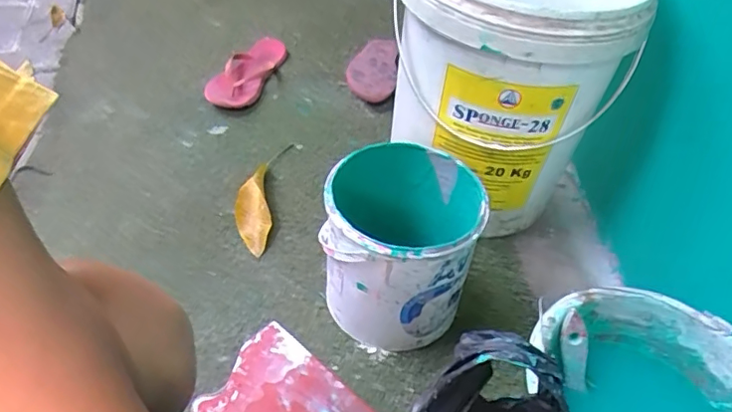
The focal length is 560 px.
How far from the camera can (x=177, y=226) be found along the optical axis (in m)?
0.821

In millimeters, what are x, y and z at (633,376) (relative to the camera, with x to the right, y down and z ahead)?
(291, 186, 611)

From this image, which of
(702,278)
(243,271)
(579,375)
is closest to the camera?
(579,375)

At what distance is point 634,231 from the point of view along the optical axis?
3.225 feet

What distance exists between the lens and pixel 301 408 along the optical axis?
2.105ft

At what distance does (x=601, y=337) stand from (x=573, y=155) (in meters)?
0.376

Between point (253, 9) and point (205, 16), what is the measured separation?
0.359 ft

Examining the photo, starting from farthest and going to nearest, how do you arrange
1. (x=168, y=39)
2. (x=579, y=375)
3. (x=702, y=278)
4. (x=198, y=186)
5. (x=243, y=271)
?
(x=168, y=39), (x=702, y=278), (x=198, y=186), (x=243, y=271), (x=579, y=375)

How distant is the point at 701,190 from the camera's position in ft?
2.971

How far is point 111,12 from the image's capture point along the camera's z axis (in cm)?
128.6

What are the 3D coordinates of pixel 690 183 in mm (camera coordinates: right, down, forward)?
(523, -36, 904)

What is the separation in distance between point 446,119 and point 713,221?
0.533m

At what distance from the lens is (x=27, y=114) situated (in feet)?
0.757

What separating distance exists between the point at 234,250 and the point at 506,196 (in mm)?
392

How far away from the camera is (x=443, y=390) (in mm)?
361

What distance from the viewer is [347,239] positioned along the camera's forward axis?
1.932 ft

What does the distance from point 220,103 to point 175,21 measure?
382mm

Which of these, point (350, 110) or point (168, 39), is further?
point (168, 39)

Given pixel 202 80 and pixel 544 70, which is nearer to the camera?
pixel 544 70

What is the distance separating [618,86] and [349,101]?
530 mm

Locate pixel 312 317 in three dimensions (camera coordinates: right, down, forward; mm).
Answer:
(-69, 145, 728)

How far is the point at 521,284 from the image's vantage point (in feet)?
2.600

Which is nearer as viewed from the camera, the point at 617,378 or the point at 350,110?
the point at 617,378
